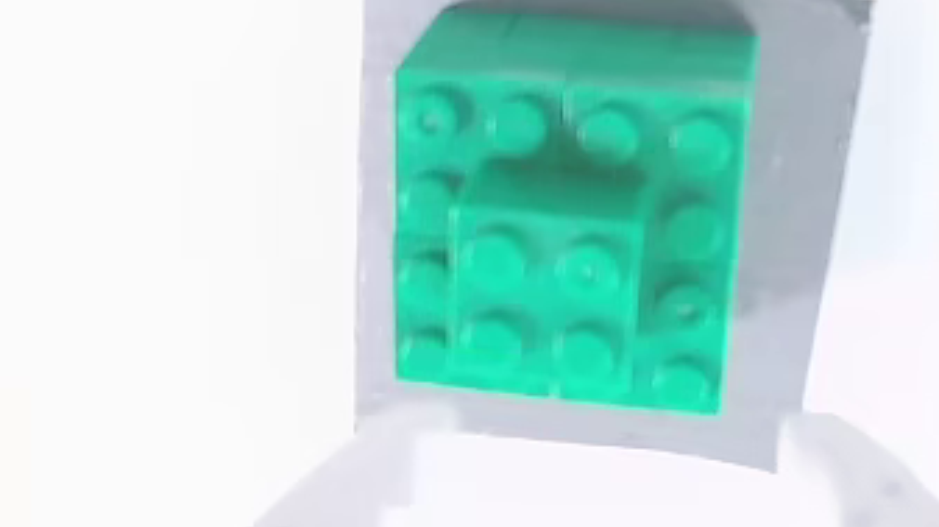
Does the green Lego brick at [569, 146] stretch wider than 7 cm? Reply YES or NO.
NO
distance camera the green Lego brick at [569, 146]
136 mm
